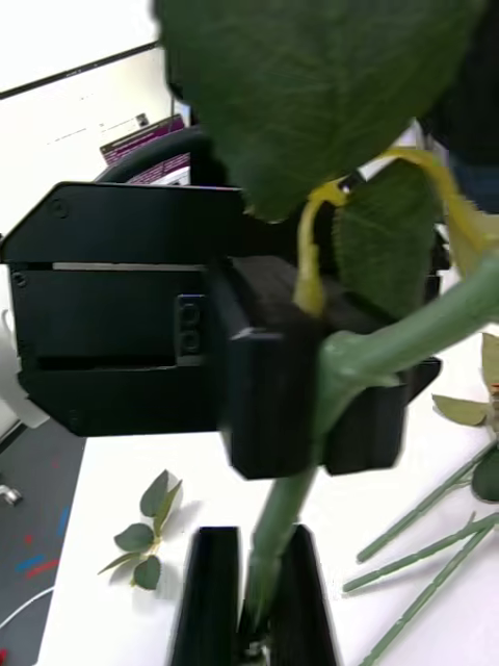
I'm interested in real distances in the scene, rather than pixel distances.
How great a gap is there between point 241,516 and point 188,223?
0.377 meters

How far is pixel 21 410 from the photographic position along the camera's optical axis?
24.0 cm

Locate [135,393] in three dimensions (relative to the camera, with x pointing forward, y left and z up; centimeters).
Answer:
(11.0, 2.9, -1.6)

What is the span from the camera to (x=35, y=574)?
4.831ft

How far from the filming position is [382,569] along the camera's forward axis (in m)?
0.312

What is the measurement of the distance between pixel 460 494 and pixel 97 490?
0.434m

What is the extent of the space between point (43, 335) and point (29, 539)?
6.301 feet

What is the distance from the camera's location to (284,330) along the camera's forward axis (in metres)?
0.051

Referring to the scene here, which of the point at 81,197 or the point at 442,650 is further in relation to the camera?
the point at 442,650

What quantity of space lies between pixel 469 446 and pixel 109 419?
366 millimetres

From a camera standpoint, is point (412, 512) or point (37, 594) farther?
point (37, 594)

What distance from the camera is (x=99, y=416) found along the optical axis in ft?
0.361

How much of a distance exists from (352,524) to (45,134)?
1682mm

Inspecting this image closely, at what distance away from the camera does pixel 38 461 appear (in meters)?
2.072

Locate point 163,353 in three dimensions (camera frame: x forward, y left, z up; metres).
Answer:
(0.111, 0.022, -0.005)

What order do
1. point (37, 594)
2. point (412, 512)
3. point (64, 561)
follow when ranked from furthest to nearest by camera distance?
point (37, 594), point (64, 561), point (412, 512)

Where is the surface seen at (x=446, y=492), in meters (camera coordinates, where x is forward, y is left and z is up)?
(0.346, -0.173, -0.135)

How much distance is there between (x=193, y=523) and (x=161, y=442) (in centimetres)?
15.9

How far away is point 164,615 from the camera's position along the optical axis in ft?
1.185

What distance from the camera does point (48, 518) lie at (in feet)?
5.528

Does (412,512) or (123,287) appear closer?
(123,287)

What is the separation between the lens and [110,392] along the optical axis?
0.357 ft

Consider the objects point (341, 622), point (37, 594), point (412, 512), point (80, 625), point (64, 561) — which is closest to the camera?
point (341, 622)
